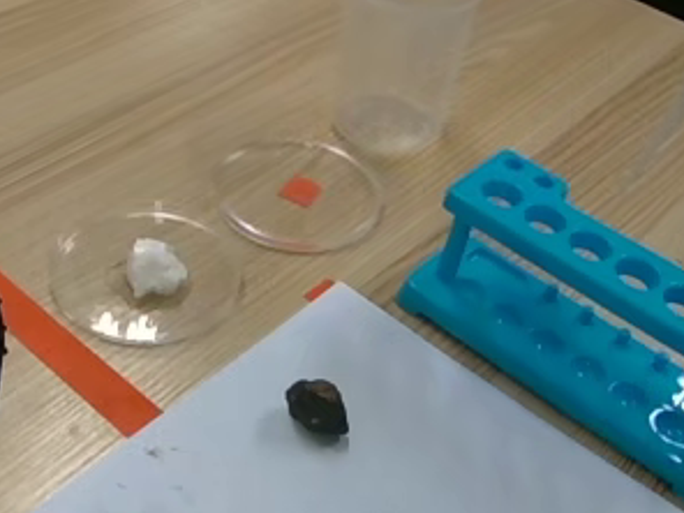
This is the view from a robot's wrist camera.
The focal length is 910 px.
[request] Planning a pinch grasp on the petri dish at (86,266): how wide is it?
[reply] 89 millimeters
